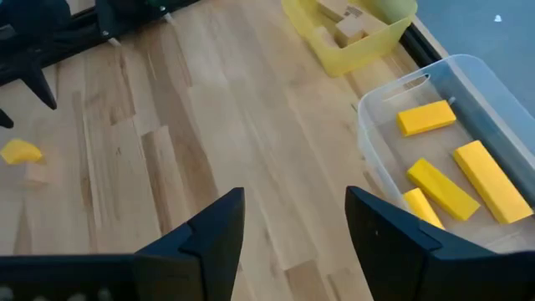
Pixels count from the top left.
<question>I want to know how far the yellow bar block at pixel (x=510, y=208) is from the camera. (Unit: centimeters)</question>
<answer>27.9</answer>
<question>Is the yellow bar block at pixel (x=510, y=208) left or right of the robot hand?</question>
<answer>right</answer>
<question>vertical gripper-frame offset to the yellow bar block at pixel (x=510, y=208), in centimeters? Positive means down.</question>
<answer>9.8</answer>
